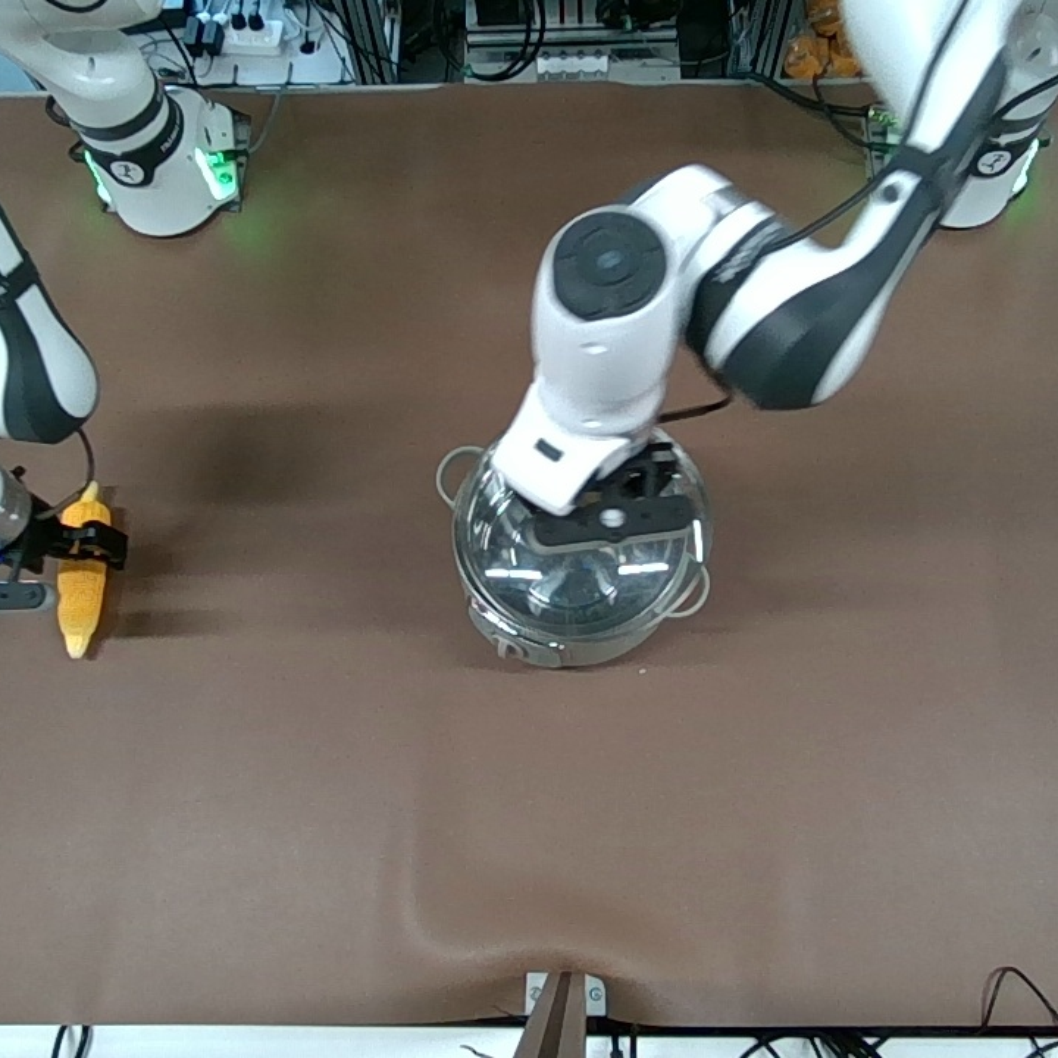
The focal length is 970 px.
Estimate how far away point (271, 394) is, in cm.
119.8
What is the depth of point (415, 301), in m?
1.239
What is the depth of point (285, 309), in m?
1.234
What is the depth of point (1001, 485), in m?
1.130
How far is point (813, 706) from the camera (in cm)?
104.5
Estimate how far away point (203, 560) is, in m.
1.131
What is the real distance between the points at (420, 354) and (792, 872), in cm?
73.4
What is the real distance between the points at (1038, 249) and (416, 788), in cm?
101.4
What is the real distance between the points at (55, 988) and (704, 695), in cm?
72.1
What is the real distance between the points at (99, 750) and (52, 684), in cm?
9.8
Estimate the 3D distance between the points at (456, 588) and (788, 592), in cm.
37.5
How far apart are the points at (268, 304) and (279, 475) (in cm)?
24.1
